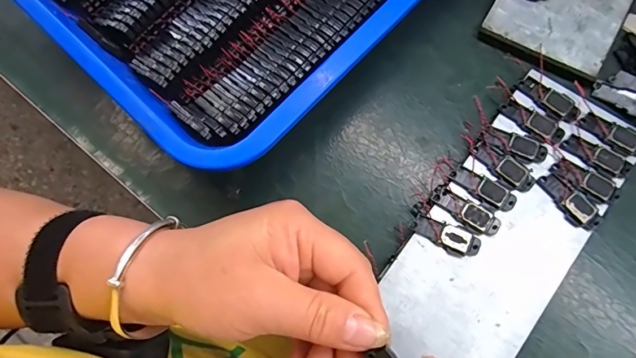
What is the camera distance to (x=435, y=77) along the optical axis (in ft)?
0.94

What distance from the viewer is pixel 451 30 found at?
29.5 cm

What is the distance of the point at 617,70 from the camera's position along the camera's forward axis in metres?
0.28

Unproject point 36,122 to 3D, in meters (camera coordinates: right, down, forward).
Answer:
(-0.782, -0.158, 1.160)

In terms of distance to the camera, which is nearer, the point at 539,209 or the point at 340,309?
the point at 340,309

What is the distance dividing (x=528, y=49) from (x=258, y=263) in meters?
0.23

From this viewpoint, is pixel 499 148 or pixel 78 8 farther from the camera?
pixel 78 8

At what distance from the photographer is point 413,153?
10.75 inches

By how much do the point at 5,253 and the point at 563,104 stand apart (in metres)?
0.34

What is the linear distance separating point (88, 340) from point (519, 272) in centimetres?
24.6

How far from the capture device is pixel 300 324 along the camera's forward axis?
0.17 metres

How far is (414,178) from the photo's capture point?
0.879ft

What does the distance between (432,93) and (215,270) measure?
19.0 cm

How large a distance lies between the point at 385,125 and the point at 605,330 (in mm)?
175

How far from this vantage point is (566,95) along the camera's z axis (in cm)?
25.6

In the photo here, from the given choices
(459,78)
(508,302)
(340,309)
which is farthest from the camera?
(459,78)

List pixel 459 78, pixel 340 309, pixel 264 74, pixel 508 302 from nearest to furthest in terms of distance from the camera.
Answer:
pixel 340 309 < pixel 508 302 < pixel 264 74 < pixel 459 78

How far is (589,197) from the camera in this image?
0.785 feet

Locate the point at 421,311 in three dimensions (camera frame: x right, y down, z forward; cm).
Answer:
(5.7, 7.4, 23.1)

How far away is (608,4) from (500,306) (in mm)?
219

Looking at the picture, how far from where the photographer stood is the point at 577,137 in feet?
0.82

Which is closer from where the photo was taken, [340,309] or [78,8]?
[340,309]

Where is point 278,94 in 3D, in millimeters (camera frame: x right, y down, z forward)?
(-24, -51, 251)
